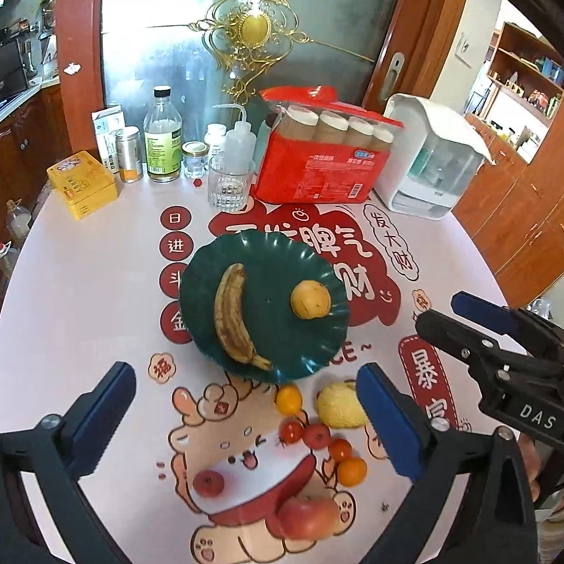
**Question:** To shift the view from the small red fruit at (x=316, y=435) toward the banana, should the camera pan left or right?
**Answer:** Left.

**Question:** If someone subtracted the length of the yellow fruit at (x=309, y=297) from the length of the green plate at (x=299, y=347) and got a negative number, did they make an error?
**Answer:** Yes.

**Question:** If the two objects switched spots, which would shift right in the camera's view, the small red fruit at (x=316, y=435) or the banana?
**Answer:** The banana.

